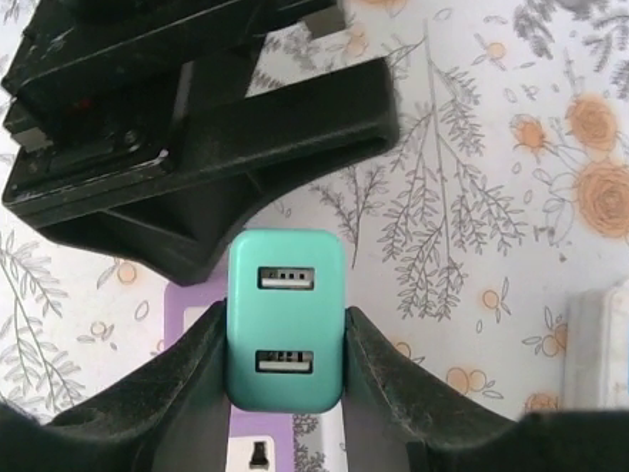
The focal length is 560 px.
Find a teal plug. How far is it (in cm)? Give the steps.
Position in the image: (284, 320)
Edge pixels: (283, 412), (287, 230)
Size in pixels = sqrt((287 - 283)^2 + (412 - 230)^2) = 182 px
Actual size ≈ 3.9 cm
Depth = focal length * actual size / size in pixels = 560 * 3.9 / 182 = 12.0 cm
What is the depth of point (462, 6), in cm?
29.9
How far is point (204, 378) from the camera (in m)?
0.09
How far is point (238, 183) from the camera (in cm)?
15.2
